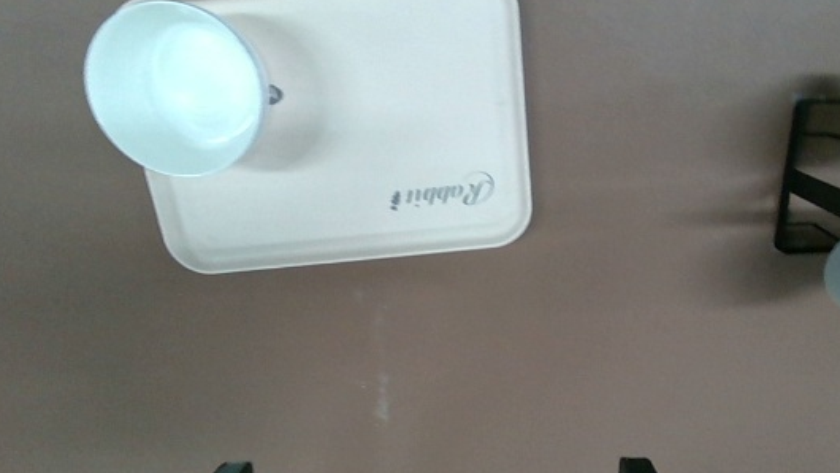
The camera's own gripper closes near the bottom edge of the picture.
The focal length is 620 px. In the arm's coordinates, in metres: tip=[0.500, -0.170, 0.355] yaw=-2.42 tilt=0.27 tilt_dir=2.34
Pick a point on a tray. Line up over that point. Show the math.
Tray: pixel (397, 89)
Spot straight below the gripper: (458, 160)
Gap right in the image ≈ -0.047 m
Gap up in the image ≈ 0.059 m
Image right, in the arm's axes = (cos(yaw), sin(yaw)) = (cos(-2.42), sin(-2.42)) = (-0.751, -0.661)
Image up, in the arm's axes = (-sin(yaw), cos(yaw)) = (0.661, -0.751)
Move = gap right × image right + gap up × image up = -0.047 × (-0.751, -0.661) + 0.059 × (0.661, -0.751) = (0.074, -0.013) m
New position = tip + move = (0.500, -0.170) + (0.074, -0.013) = (0.574, -0.183) m
Length of the move = √(0.074² + (-0.013)²) = 0.075 m
Already lined up (within 0.02 m)? 0.075 ≥ 0.02, so no
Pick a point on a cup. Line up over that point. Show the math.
Cup: pixel (175, 89)
Spot straight below the gripper: (458, 160)
Gap right in the image ≈ -0.214 m
Gap up in the image ≈ 0.066 m
Image right, in the arm's axes = (cos(yaw), sin(yaw)) = (cos(-2.42), sin(-2.42)) = (-0.751, -0.661)
Image up, in the arm's axes = (-sin(yaw), cos(yaw)) = (0.661, -0.751)
Move = gap right × image right + gap up × image up = -0.214 × (-0.751, -0.661) + 0.066 × (0.661, -0.751) = (0.204, 0.092) m
New position = tip + move = (0.500, -0.170) + (0.204, 0.092) = (0.704, -0.078) m
Length of the move = √(0.204² + 0.092²) = 0.224 m
Already lined up (within 0.02 m)? 0.224 ≥ 0.02, so no
